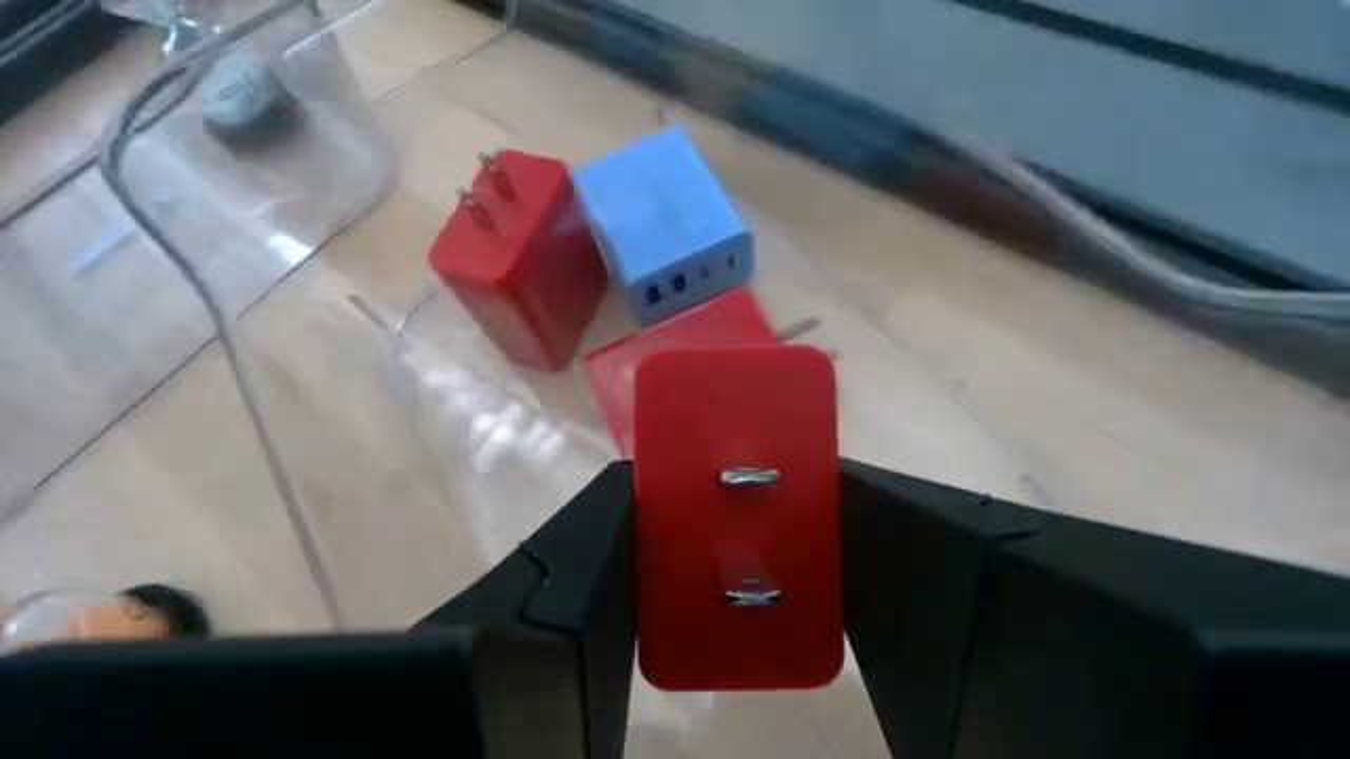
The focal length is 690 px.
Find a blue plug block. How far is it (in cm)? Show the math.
Pixel: (667, 228)
Opposite edges: (601, 251), (724, 196)
Size in pixels = sqrt((724 - 601)**2 + (251 - 196)**2) = 135 px
Actual size ~ 4.4 cm
Depth = focal length * actual size / size in pixels = 690 * 4.4 / 135 = 22.5 cm
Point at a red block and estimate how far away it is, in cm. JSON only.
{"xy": [517, 262], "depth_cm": 19.6}
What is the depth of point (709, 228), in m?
0.219
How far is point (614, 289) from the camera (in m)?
0.243
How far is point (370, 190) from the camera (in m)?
0.297
